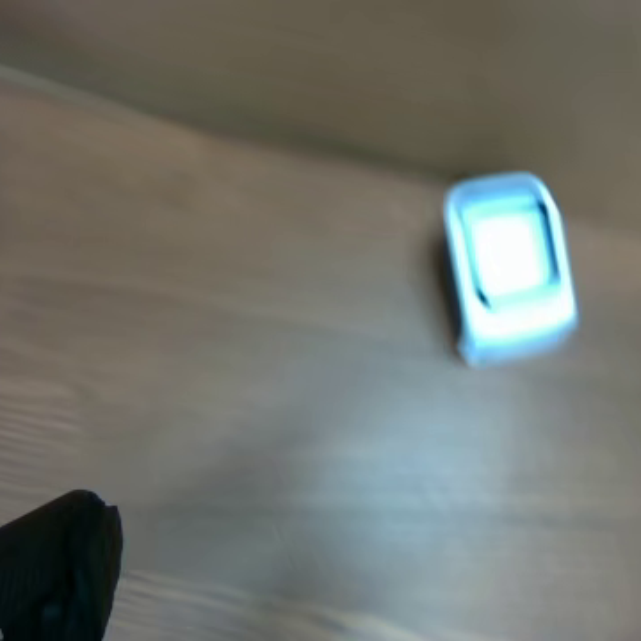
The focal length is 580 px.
fingertip-to-scanner seen at [510, 267] lateral offset (centimetres; positive means right):
+9
lens-to-scanner seen at [510, 267] distance (centimetres):
45
